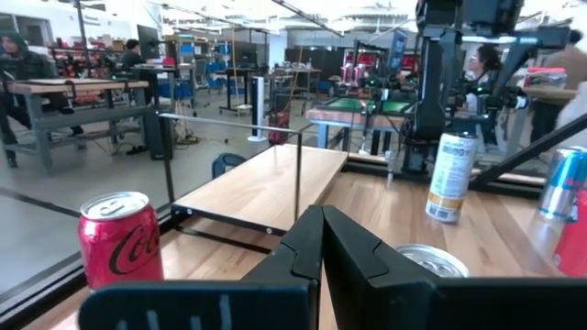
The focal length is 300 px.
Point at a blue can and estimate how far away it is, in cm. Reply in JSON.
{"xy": [567, 170], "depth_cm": 51.2}
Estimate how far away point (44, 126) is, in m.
2.74
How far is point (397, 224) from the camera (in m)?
0.52
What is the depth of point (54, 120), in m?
2.80
